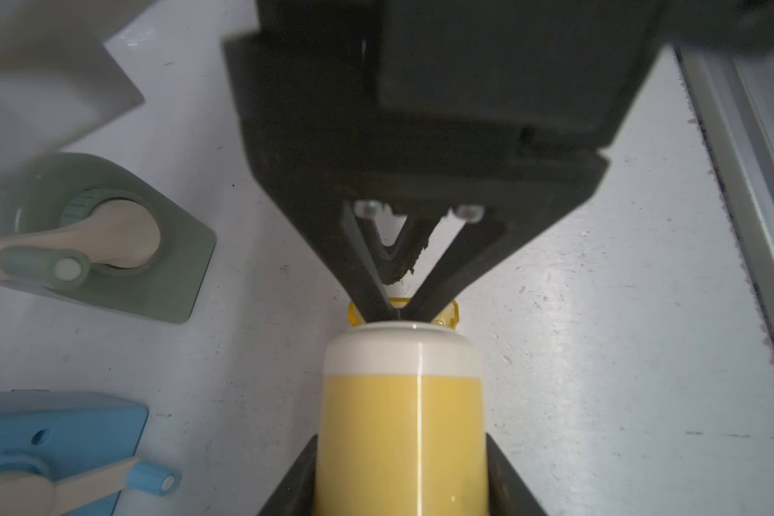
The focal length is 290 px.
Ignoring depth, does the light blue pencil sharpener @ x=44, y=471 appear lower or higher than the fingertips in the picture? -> lower
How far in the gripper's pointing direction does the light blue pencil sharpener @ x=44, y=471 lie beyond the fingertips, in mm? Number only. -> 5
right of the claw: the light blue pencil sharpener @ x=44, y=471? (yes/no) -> no
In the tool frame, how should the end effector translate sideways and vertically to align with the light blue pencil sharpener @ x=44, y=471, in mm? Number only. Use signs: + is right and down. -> [-131, 24]
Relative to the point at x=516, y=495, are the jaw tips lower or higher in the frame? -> higher
